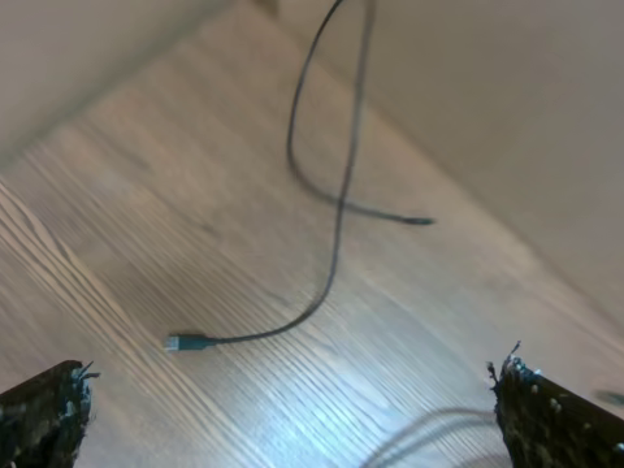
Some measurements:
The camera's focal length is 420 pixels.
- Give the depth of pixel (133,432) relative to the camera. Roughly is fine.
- The depth is 15 in.
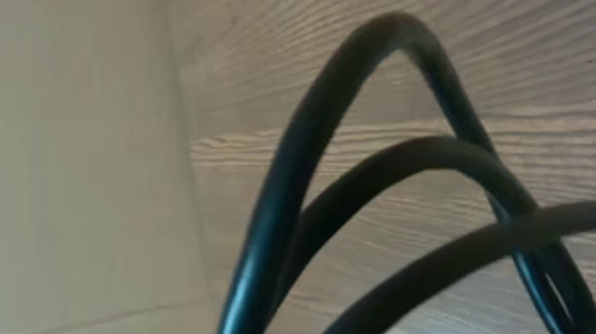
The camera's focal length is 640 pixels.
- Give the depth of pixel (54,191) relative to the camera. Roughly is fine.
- The depth is 31 in.
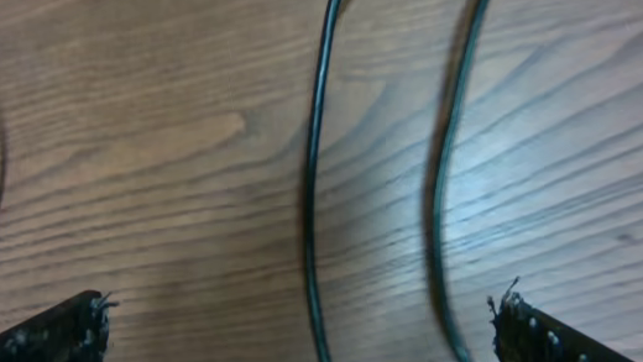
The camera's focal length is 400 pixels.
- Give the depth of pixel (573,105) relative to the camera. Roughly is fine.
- The depth is 7 in.
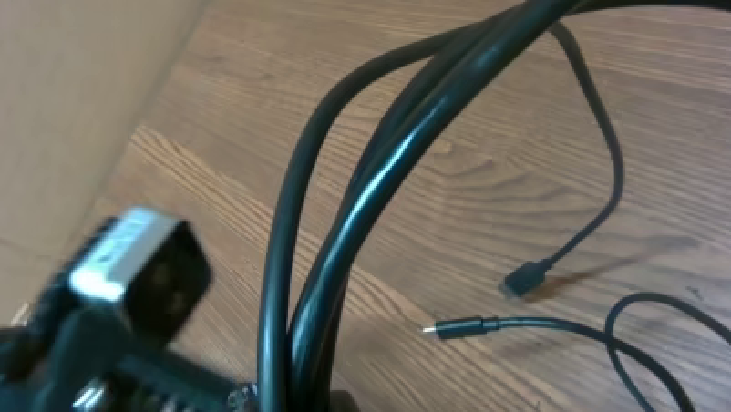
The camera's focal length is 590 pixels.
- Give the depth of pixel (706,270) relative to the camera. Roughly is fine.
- The depth is 14 in.
